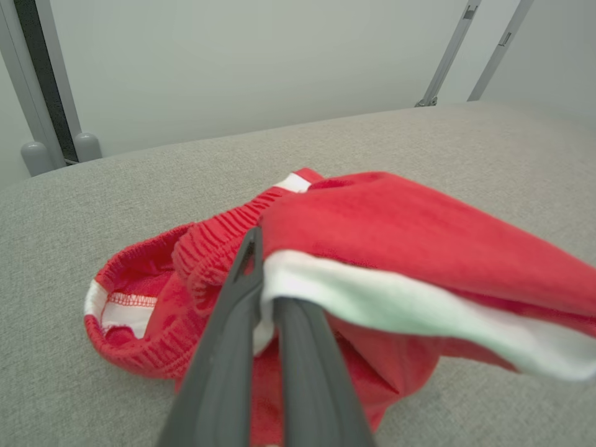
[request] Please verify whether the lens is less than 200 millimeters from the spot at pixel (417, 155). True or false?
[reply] false
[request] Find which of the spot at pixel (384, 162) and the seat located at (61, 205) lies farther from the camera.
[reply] spot at pixel (384, 162)
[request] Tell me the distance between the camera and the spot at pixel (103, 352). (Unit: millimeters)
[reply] 114
